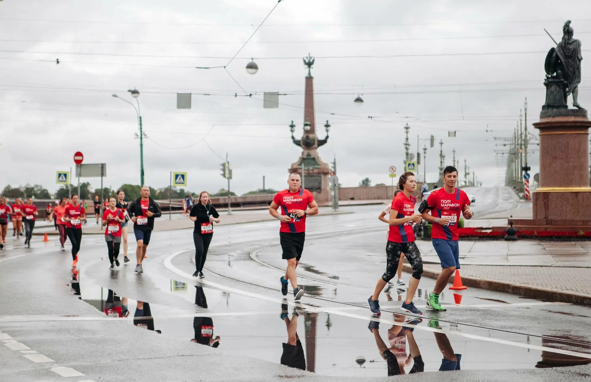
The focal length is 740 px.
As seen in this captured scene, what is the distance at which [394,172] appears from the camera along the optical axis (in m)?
53.6

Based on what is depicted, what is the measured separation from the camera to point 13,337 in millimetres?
7801

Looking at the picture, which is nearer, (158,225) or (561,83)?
(561,83)

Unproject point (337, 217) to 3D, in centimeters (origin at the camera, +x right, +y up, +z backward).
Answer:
(246, -155, -4291)

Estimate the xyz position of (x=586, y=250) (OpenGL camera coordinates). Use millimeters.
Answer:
(6983, -1441, -17778)

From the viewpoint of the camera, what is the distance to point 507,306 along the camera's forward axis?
33.0ft

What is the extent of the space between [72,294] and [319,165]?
5312 centimetres

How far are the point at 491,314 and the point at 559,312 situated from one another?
0.94m

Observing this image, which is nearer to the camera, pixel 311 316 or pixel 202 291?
pixel 311 316

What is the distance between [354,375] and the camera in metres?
6.01

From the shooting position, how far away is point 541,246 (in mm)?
19496

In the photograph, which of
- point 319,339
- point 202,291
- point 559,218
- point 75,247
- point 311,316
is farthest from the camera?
point 559,218

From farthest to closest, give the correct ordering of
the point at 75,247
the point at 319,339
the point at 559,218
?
the point at 559,218 → the point at 75,247 → the point at 319,339

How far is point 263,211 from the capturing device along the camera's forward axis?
56966mm

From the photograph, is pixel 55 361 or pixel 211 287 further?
pixel 211 287

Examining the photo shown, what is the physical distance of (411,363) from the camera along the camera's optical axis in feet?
21.1

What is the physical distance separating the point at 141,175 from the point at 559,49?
31394 millimetres

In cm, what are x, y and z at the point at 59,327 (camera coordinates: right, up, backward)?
(-269, -156, -843)

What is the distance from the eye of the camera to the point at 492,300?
10701 millimetres

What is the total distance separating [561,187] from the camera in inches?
864

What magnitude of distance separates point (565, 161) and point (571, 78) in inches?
113

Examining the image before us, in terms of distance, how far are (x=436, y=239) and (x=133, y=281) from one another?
6.17 meters

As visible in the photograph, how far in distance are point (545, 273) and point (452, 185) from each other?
4.73 m
